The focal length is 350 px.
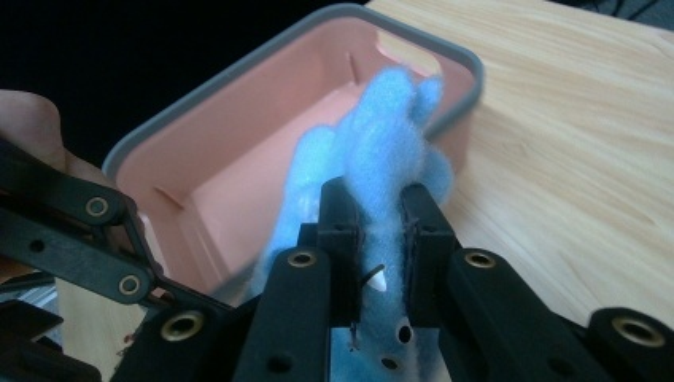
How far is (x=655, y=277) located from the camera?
0.211 metres

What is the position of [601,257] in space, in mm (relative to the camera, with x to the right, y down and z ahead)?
(175, 44, 226)

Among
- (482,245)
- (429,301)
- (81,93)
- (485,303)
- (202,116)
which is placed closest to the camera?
(485,303)

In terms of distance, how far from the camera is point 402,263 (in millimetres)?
82

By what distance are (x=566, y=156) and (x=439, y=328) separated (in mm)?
256

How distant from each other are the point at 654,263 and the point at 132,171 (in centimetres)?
39.1

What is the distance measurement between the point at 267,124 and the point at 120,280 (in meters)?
0.301

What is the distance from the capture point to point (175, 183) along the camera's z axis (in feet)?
1.109

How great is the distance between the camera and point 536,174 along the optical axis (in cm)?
27.1

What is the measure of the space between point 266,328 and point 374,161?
0.050 m

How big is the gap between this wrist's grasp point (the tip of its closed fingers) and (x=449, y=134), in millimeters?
147

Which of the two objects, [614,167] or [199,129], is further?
[199,129]

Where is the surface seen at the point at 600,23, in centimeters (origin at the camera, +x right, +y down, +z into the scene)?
(26.5, -16.8, 34.5)

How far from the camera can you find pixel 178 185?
13.45 inches

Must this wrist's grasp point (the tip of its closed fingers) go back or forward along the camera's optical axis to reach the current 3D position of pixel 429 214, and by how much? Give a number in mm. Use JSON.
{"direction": "back", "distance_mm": 31}

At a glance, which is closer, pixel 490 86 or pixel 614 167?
pixel 614 167

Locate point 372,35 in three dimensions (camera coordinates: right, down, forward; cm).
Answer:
(3.4, -14.5, 32.2)

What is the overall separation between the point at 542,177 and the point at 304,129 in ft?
0.740

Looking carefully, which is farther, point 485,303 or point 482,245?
point 482,245

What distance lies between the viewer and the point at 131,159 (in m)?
0.297

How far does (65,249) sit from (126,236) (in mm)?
12

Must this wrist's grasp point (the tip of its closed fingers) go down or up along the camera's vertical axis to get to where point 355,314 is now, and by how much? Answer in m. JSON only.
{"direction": "down", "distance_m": 0.022}

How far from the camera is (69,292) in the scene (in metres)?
0.328

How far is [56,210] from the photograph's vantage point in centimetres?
7.6

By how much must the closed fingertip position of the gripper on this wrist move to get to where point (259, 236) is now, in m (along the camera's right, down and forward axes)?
(-0.077, 0.034, 0.194)

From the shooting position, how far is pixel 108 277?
0.078 metres

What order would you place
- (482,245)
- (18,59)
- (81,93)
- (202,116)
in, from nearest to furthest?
(482,245), (202,116), (18,59), (81,93)
